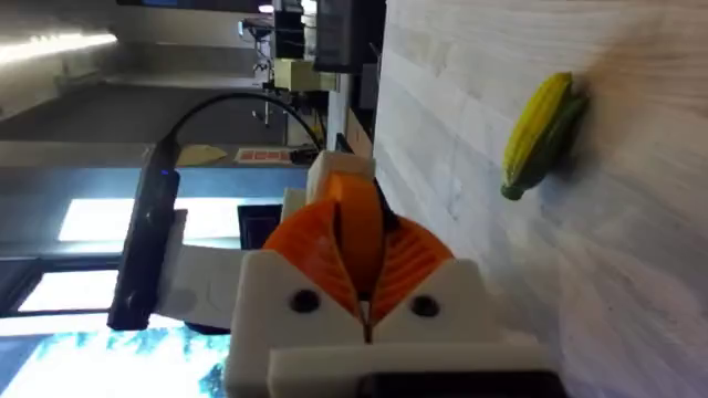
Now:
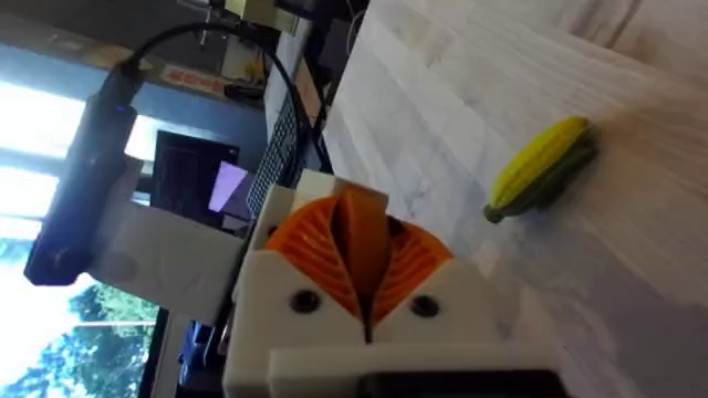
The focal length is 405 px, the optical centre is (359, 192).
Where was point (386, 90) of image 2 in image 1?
[411, 110]
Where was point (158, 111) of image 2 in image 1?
[237, 189]
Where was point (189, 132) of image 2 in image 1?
[266, 201]
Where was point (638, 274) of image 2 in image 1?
[655, 208]
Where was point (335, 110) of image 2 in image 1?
[378, 145]
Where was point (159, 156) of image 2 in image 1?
[243, 228]
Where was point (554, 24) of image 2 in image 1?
out of view
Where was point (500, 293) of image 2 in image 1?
[542, 270]
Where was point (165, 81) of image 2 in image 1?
[239, 163]
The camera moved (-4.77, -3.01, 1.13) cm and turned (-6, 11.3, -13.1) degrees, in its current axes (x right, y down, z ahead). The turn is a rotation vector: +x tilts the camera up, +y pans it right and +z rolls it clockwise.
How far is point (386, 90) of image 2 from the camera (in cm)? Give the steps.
Match in image 1: (411, 110)
Lens distortion: small
Without the rotation = (411, 110) rotated by (6, -11.3, 13.1) degrees = (354, 71)
Parallax in x = 354 − 386 = -32 px
Pixels from centre = 354 − 359 = -5 px
Depth = (focal length × move right − pixels from centre × move ahead) ÷ parallax = (405 × (-4.77) − (-5) × 1.13) ÷ (-32) = (-1931.85 − (-5.65)) ÷ (-32) = -1926.2 ÷ (-32) = 60.2 cm
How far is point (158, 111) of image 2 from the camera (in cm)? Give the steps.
Match in image 1: (237, 189)
Lens distortion: small
Without the rotation = (237, 189) rotated by (6, -11.3, 13.1) degrees = (151, 105)
Parallax in x = 151 − 158 = -7 px, too small to triangulate
Depth by eye ≈ 294.9 cm
